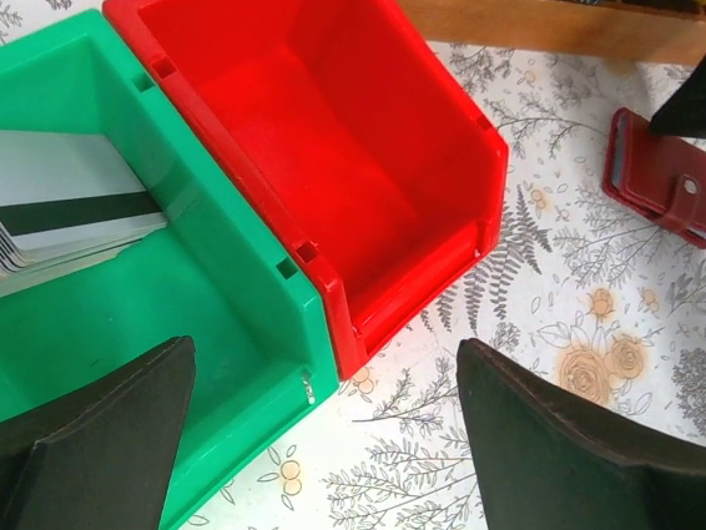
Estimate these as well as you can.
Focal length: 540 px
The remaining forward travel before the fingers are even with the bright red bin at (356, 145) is 18.2 centimetres.
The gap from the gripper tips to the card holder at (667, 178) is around 34.6 centimetres.
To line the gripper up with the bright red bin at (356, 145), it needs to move 1.5 centimetres to the right.
